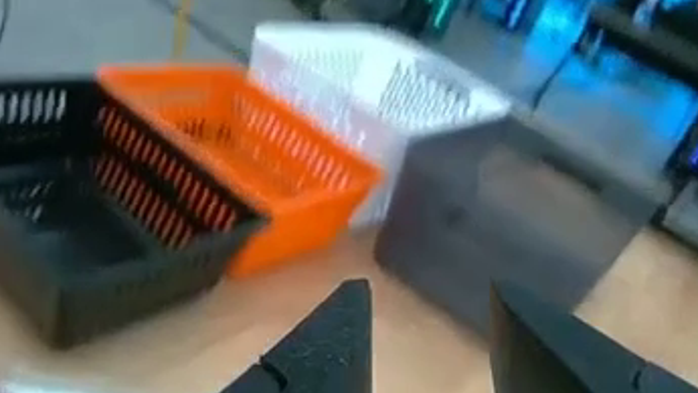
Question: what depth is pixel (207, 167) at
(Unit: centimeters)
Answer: 33.7 centimeters

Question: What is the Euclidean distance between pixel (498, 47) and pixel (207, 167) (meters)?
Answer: 5.006 meters

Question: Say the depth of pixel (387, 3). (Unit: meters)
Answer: 4.764 meters

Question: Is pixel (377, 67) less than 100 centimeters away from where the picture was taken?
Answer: yes

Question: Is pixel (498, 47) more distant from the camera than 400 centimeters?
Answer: yes

